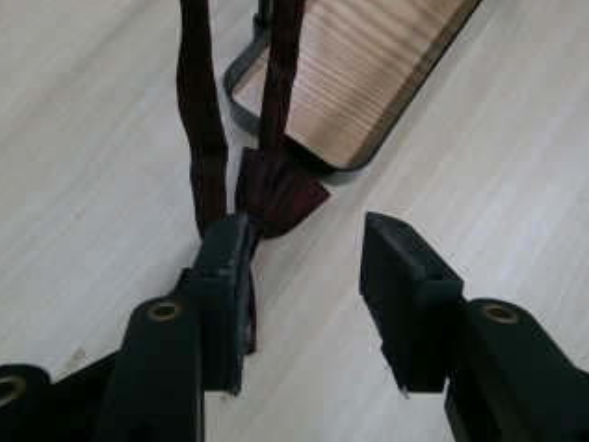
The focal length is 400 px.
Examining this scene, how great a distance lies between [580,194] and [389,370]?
167 millimetres

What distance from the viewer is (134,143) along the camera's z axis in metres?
0.250

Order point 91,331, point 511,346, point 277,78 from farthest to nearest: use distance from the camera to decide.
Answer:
point 91,331
point 277,78
point 511,346

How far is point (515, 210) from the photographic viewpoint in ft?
0.855

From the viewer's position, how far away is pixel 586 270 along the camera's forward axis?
10.05 inches

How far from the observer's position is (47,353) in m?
0.220

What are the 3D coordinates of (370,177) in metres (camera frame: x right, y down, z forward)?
(0.048, -0.028, 0.258)

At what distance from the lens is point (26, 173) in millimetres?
241

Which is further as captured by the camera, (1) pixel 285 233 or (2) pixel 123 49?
(2) pixel 123 49

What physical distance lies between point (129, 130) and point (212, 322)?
0.212 metres

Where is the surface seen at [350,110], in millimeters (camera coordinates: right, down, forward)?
(35, -70, 257)

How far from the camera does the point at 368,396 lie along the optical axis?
22.9 cm

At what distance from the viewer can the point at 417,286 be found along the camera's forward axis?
0.076 meters

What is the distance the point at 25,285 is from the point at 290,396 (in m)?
0.167

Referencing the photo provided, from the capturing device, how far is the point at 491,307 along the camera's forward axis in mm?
74

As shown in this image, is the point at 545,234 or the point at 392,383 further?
the point at 545,234

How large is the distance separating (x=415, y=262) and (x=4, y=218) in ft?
0.828

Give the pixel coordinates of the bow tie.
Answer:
[277, 190]
